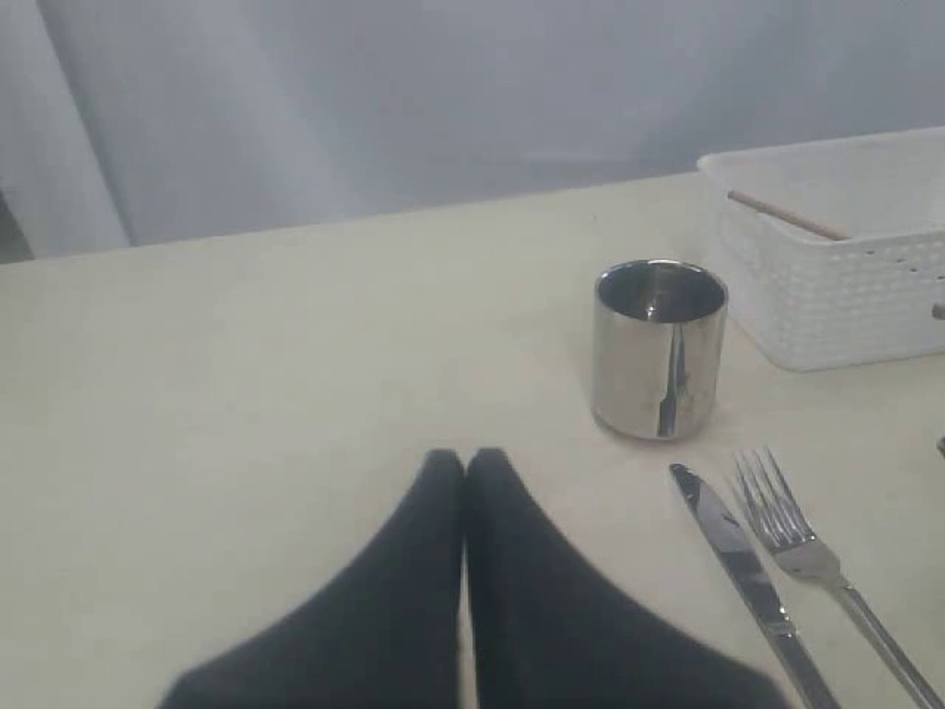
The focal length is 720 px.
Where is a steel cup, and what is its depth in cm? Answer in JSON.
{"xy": [660, 347], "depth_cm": 36.1}
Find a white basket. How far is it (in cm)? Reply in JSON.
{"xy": [857, 281], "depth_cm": 39.6}
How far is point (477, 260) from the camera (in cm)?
60.1
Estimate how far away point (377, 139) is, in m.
0.74
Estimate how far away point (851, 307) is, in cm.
40.7
